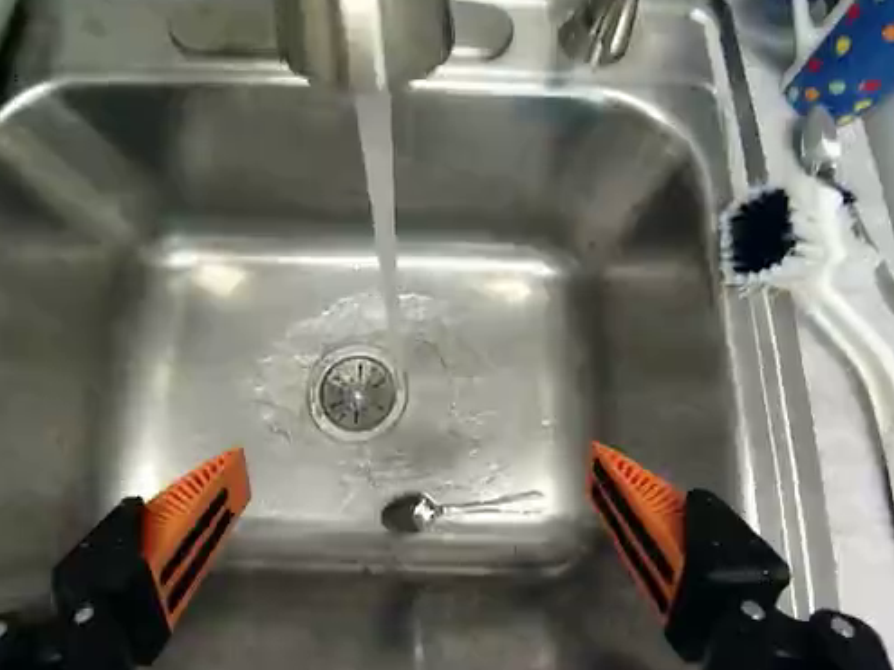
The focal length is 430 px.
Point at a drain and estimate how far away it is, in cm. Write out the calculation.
Location: (356, 394)
Endpoints: (311, 391), (398, 391)
Span in pixels = 398 - 311 = 87 px
Actual span ≈ 9.9 cm
Distance from the camera = focal length * actual span / span in pixels = 430 * 9.9 / 87 = 48.9 cm
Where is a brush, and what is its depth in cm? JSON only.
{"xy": [885, 376], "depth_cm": 25.9}
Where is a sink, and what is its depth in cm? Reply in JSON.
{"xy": [18, 322], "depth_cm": 33.6}
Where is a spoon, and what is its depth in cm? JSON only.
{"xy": [409, 513], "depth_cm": 46.2}
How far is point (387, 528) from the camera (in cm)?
45.8
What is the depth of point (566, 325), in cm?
48.3
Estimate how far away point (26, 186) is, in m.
0.331
